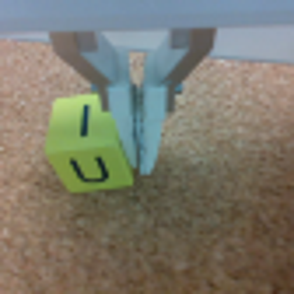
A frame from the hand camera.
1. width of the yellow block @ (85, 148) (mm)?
32
